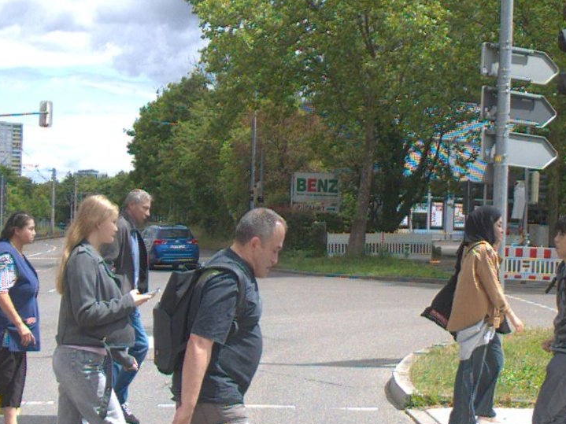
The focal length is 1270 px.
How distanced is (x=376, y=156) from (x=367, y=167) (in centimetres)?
645

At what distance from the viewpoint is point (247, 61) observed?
4242 cm

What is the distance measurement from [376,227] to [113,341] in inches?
1886

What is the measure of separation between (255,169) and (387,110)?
12.3 metres

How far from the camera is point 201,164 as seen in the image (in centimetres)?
6419

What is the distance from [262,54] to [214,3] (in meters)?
5.40

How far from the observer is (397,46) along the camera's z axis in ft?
138

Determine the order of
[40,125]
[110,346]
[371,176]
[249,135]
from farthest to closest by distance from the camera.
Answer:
[249,135] → [40,125] → [371,176] → [110,346]

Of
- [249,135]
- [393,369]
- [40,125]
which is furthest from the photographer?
[249,135]

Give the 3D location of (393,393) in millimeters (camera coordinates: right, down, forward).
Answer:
(1044, 1628, 11931)

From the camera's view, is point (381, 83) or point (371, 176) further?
point (371, 176)

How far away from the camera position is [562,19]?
47.4 meters

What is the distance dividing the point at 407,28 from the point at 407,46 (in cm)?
156

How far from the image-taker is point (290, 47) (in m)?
45.4

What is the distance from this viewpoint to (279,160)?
196ft

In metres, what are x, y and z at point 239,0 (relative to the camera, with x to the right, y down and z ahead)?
(-1.41, -6.57, 41.45)

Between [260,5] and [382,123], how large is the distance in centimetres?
1389

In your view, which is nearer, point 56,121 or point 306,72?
point 306,72

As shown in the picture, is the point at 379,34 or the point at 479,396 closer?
the point at 479,396

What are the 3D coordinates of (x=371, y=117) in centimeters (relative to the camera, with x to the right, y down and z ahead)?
(314, -318, 4515)

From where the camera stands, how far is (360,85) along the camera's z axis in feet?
157

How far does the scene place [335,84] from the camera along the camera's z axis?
46.3 meters

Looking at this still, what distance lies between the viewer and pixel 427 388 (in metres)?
11.1
